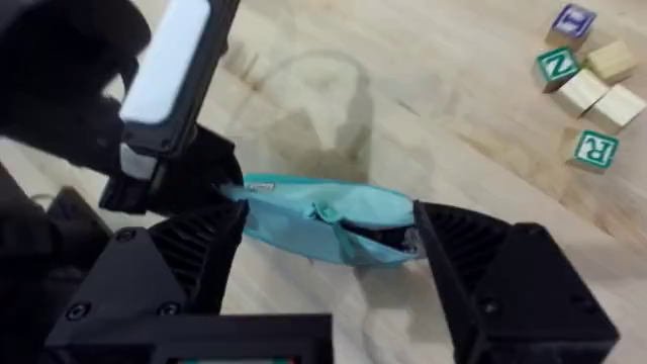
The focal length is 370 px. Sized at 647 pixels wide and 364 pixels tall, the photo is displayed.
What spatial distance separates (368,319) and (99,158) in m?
0.302

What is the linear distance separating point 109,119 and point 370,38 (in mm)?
311

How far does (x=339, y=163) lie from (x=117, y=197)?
0.236m

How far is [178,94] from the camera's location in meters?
0.188

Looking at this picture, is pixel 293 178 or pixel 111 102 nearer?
pixel 111 102

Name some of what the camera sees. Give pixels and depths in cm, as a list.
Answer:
- bag [302, 218]: 35.0 cm

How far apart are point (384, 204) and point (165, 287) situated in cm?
25.5

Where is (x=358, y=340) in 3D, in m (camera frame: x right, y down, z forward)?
(0.033, 0.179, 0.404)

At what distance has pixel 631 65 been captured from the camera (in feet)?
1.106

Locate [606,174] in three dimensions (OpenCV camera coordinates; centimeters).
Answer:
(26.8, -0.2, 35.6)

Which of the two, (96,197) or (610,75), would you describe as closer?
(610,75)

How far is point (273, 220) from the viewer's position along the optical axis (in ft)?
1.233

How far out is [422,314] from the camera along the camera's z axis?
38.7 centimetres

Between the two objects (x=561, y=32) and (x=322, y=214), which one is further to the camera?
(x=561, y=32)

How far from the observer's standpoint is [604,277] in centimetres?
34.3

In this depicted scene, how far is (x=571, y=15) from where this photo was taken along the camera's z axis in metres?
0.360

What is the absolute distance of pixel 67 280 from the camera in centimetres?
49.6

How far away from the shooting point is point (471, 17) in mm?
422
